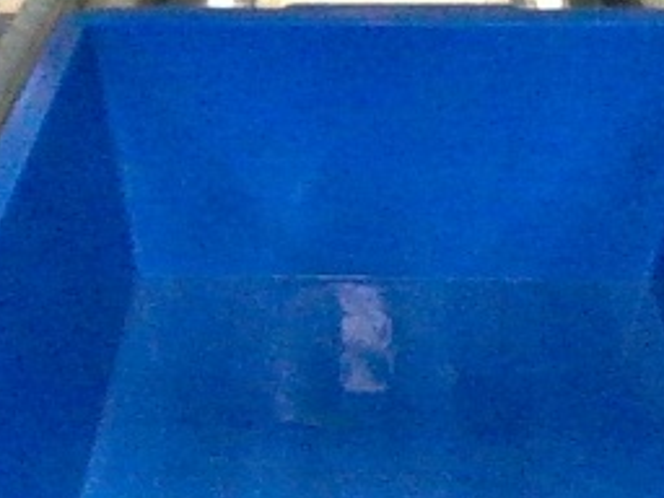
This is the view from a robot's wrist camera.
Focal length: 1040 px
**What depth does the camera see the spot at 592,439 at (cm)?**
Estimated at 55.9 cm.

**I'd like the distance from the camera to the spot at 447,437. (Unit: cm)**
Roughly 56.2 cm.

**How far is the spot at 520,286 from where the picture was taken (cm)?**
Close to 66.5 cm.

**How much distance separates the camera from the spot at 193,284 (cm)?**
Roughly 67.1 cm.

